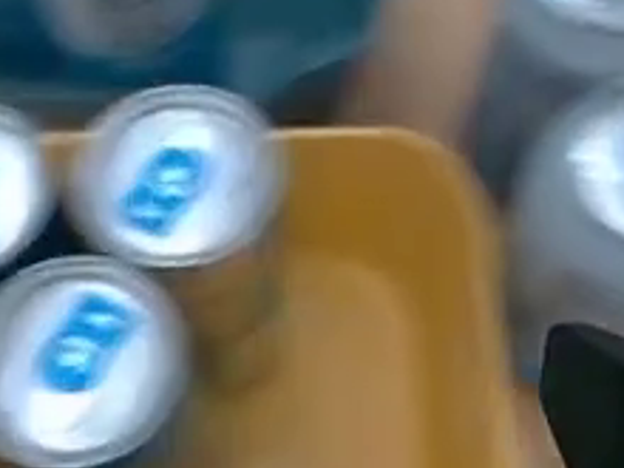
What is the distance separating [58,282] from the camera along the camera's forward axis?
21.9cm

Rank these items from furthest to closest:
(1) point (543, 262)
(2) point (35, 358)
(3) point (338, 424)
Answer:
(3) point (338, 424), (1) point (543, 262), (2) point (35, 358)

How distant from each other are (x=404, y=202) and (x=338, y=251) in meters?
0.046

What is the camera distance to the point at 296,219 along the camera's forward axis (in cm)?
34.1

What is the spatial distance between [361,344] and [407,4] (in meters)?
0.160

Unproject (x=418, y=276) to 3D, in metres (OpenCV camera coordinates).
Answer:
(0.036, 0.015, 0.342)

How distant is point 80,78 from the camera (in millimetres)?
349

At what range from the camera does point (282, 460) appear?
332mm

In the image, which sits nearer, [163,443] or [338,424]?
[163,443]

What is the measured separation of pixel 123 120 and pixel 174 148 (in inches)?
0.67

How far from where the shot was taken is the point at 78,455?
20.1cm

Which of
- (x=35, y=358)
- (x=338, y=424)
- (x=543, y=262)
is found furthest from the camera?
(x=338, y=424)

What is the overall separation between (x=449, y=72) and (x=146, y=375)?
238 millimetres

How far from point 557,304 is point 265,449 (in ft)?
0.379

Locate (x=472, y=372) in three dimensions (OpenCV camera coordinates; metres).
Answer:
(0.047, 0.042, 0.293)

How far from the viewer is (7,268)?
0.222 meters

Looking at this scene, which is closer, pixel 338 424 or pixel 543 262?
pixel 543 262

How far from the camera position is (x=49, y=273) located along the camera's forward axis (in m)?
0.219

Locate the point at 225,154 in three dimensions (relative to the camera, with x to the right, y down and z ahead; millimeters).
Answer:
(-23, -20, 233)

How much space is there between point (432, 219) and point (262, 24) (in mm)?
145

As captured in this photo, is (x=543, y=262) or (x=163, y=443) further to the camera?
(x=543, y=262)

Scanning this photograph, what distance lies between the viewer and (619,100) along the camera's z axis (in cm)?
26.1

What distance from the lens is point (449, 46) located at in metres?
0.408
